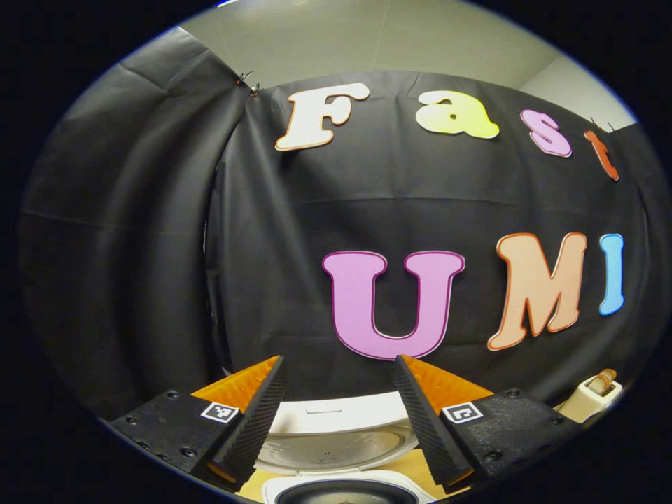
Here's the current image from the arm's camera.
how far away is point (466,213) from the camera in this shot
(Unit: cm) A rough figure will do. Tell me briefly.
Approximately 41cm.
how far away is point (195,344) from the camera in this shot
(Unit: cm) A rough figure will do. Tell me briefly.
Approximately 40cm.
how far away is point (280,152) from the camera in this shot
(Unit: cm) A rough figure will do. Tell me briefly.
Approximately 57cm.
